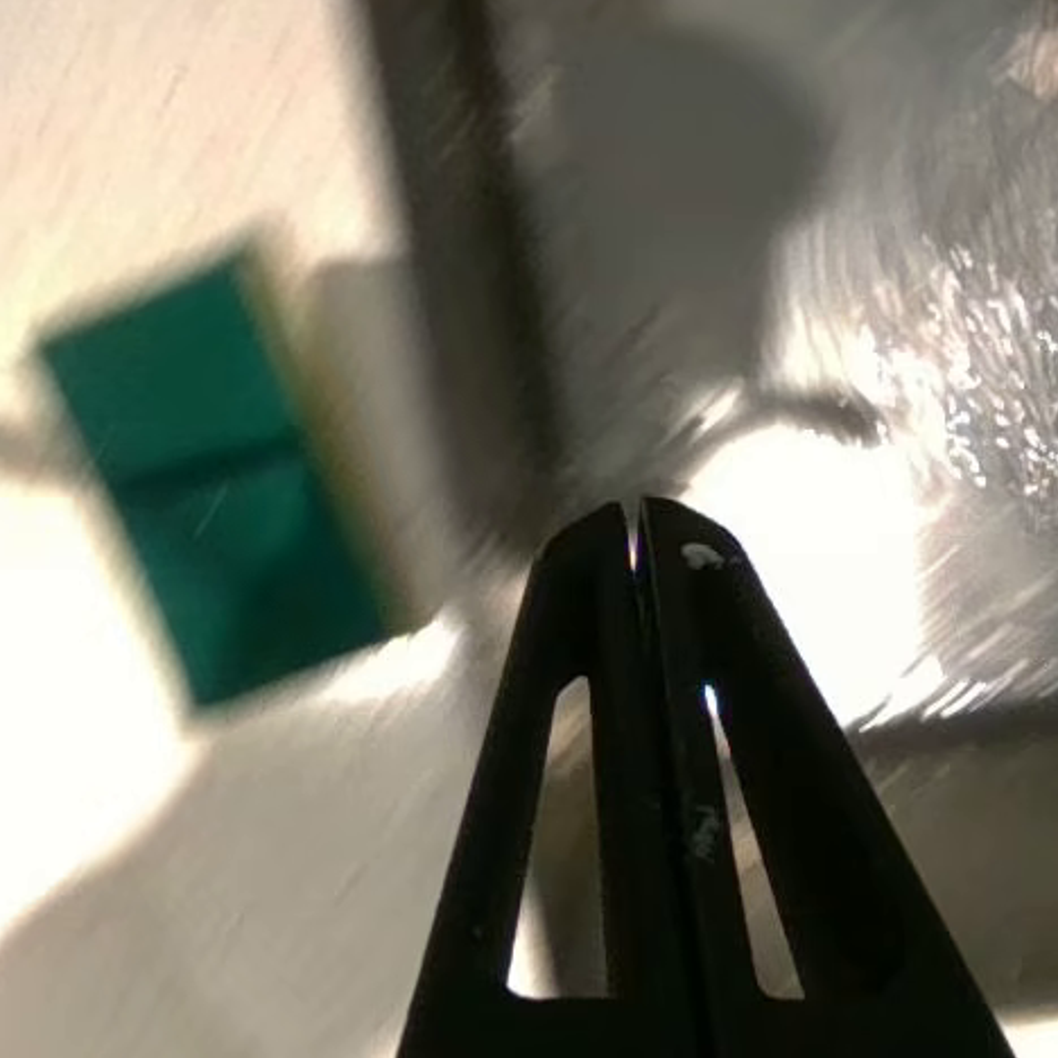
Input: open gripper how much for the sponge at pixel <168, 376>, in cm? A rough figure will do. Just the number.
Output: 5
